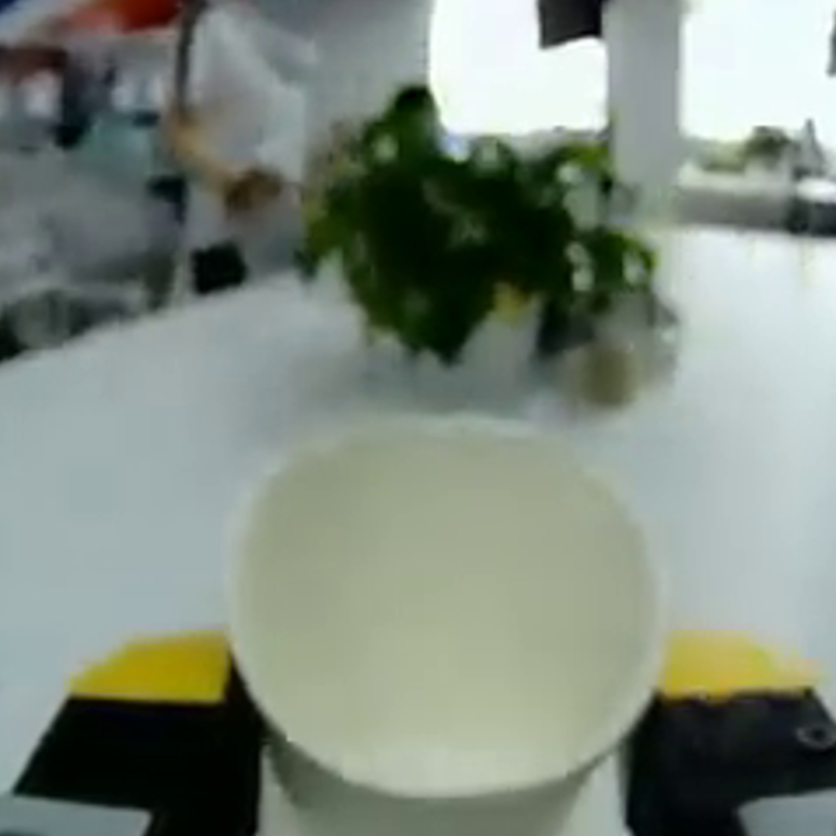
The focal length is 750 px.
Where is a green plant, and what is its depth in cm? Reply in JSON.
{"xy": [449, 232], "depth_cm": 69.7}
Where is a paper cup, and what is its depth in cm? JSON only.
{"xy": [449, 592], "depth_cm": 12.0}
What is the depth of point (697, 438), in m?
0.704
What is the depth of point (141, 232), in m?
2.543
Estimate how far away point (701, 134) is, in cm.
466.2
